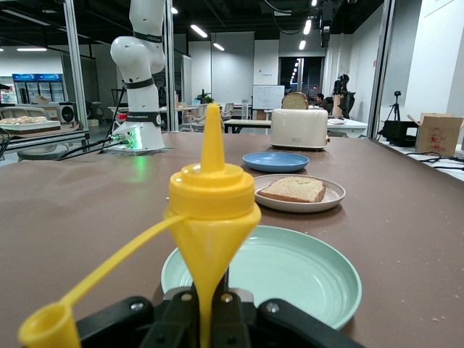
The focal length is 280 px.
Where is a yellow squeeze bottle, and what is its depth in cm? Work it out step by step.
Position in the image: (212, 192)
Edge pixels: (173, 236), (259, 212)
Size in the image = √((259 − 173)² + (236 − 212)²) = 89 px
Actual size ≈ 3.6 cm
Distance from the camera = focal length × actual size / size in the image = 280 × 3.6 / 89 = 11.3 cm
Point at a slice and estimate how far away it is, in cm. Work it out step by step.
Position in the image: (288, 188)
Edge pixels: (266, 187), (325, 191)
Size in the image = √((325 − 266)² + (191 − 187)²) = 59 px
Actual size ≈ 11.9 cm
Distance from the camera = focal length × actual size / size in the image = 280 × 11.9 / 59 = 56.5 cm
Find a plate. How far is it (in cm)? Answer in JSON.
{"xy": [284, 264], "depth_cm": 32.8}
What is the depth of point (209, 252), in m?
0.107
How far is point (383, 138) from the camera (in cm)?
148.6
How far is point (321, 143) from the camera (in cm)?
113.9
